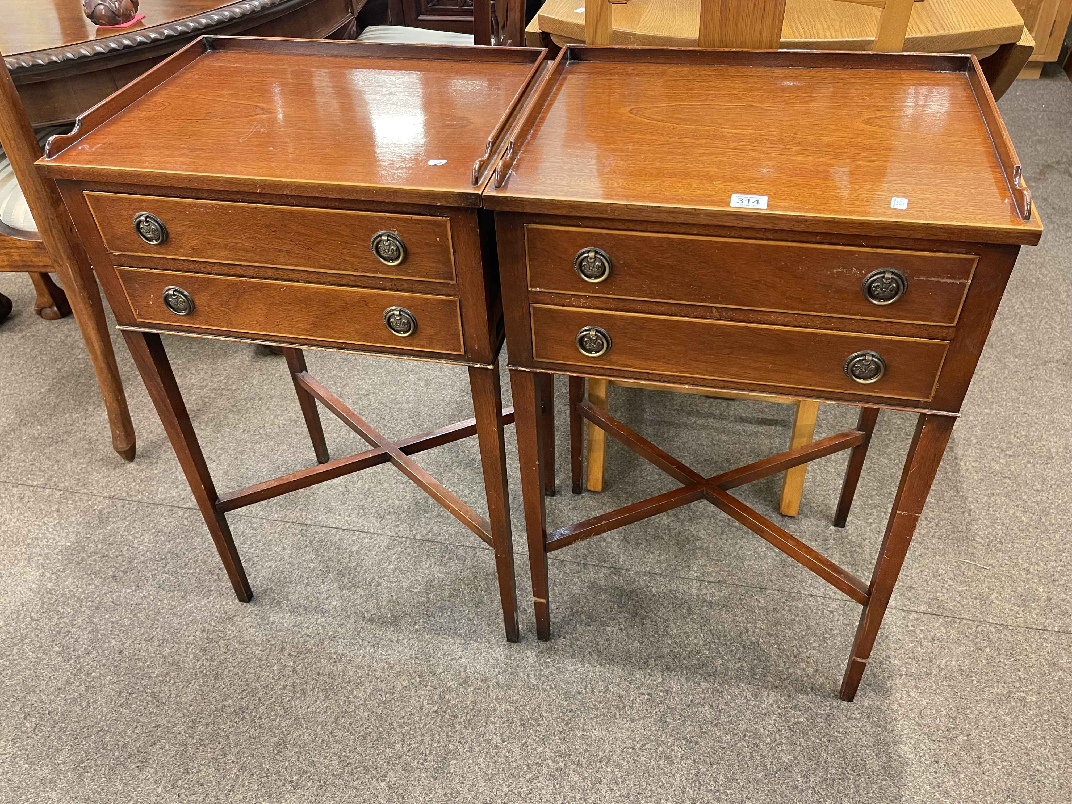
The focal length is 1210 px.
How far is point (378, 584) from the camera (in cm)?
162.1
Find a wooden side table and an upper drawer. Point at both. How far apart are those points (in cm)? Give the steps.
Wooden side table: pixel (758, 265), depth ≈ 108.5 cm
Upper drawer: pixel (750, 273), depth ≈ 109.2 cm
Difference across the image ≈ 0.9 cm
Depth difference = 109.2 - 108.5 = 0.7 cm
Straight-line distance = √(difference across the image² + depth difference²) = √(0.9² + 0.7²) = 1.1 cm
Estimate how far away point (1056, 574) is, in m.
1.576
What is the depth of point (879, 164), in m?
1.106
